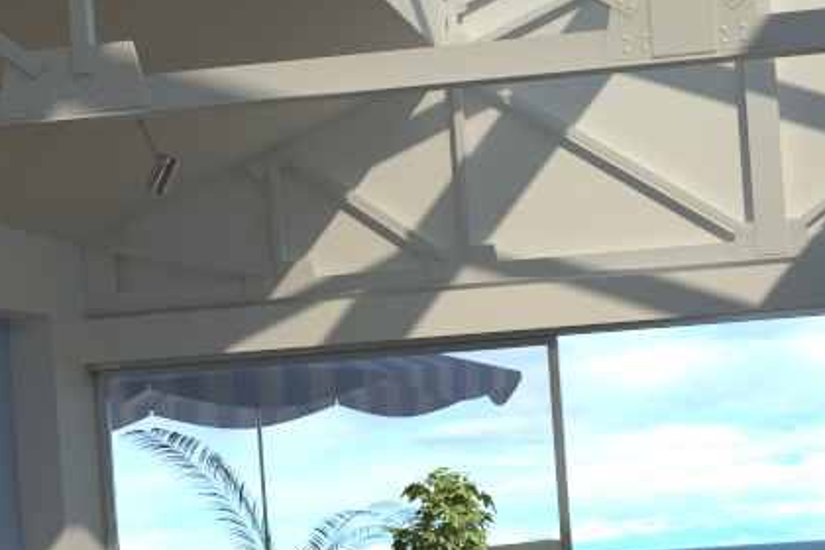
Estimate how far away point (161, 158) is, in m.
6.720
